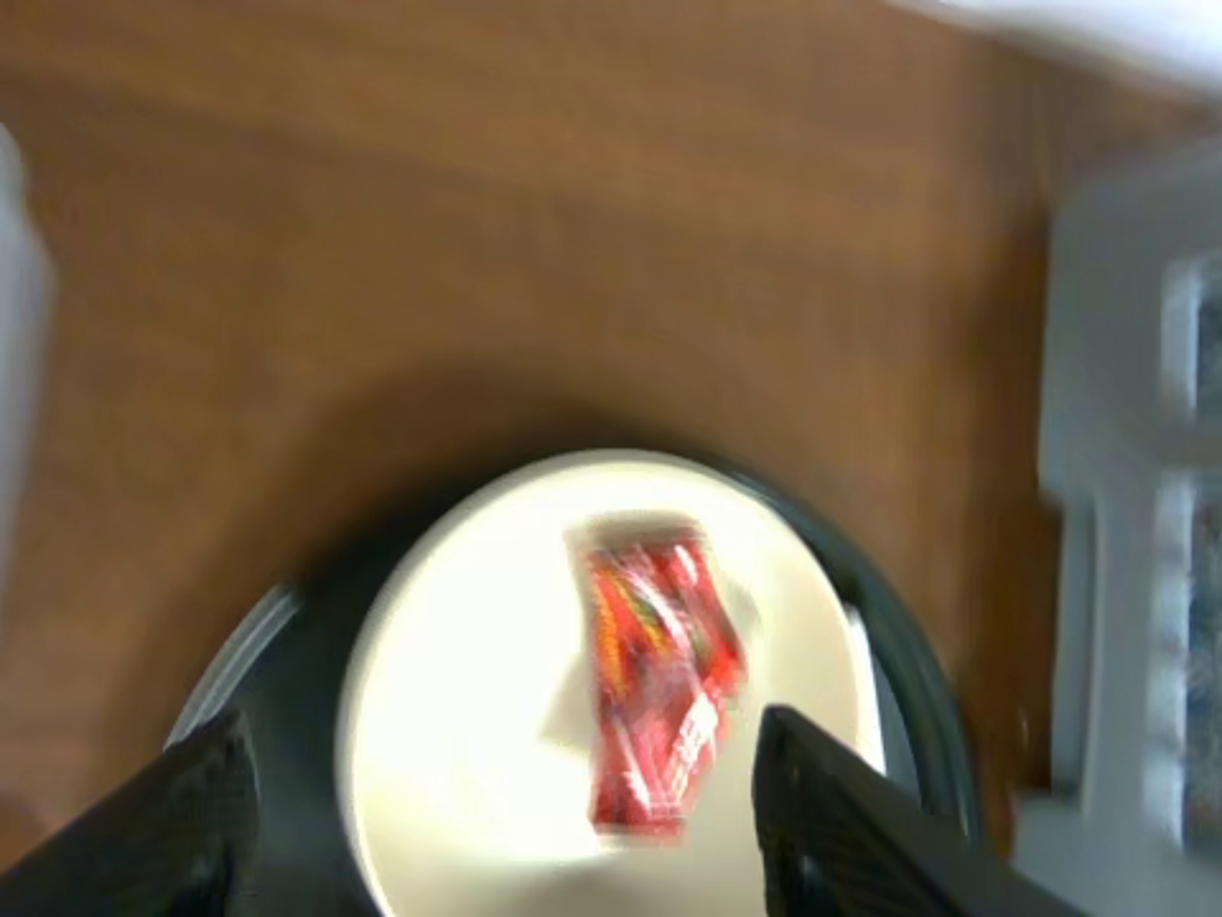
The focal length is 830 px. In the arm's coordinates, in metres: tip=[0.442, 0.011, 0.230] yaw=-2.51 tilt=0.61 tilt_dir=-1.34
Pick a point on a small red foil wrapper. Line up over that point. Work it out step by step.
Small red foil wrapper: pixel (670, 666)
Spot straight below the gripper: (349, 607)
Error right in the picture ≈ 0.122 m
Error up in the picture ≈ -0.023 m
Picture right, in the arm's axes = (cos(yaw), sin(yaw)) = (cos(-2.51), sin(-2.51)) = (-0.807, -0.590)
Picture up, in the arm's axes = (-sin(yaw), cos(yaw)) = (0.590, -0.807)
Move = error right × picture right + error up × picture up = 0.122 × (-0.807, -0.590) + (-0.023) × (0.590, -0.807) = (-0.112, -0.053) m
New position = tip + move = (0.442, 0.011) + (-0.112, -0.053) = (0.330, -0.042) m
Length of the move = √((-0.112)² + (-0.053)²) = 0.124 m
Lined up to begin with (within 0.02 m)? 0.124 ≥ 0.02, so no
